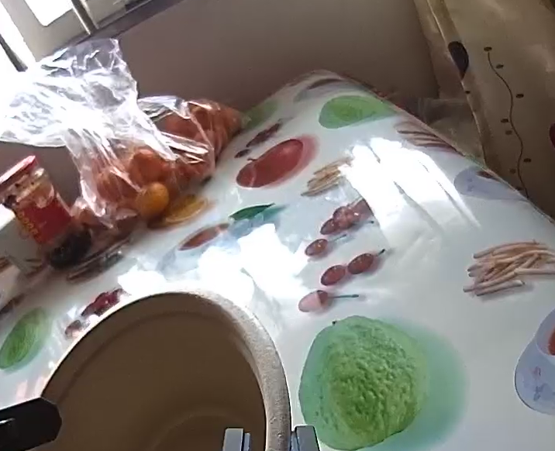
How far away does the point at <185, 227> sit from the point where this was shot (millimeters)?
roughly 485mm
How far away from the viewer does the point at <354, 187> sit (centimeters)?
roughly 39.9cm
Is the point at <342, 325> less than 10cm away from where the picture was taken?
no
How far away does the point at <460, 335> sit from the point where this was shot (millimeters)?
roughly 240mm
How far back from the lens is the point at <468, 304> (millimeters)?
roughly 254mm
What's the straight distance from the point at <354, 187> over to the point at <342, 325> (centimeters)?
roughly 14.9cm
